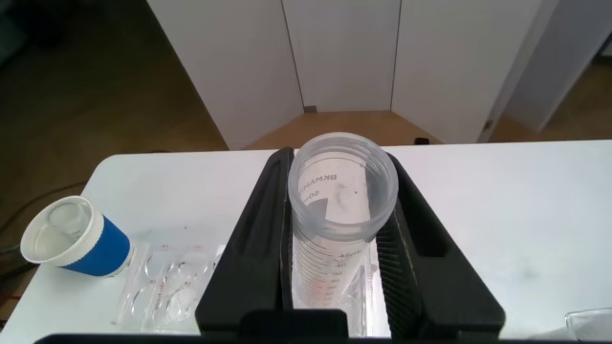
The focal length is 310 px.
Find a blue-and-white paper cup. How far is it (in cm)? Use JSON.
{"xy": [60, 242], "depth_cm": 34.3}
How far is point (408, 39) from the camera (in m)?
1.083
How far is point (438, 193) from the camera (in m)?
0.375
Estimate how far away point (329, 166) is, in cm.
10.4
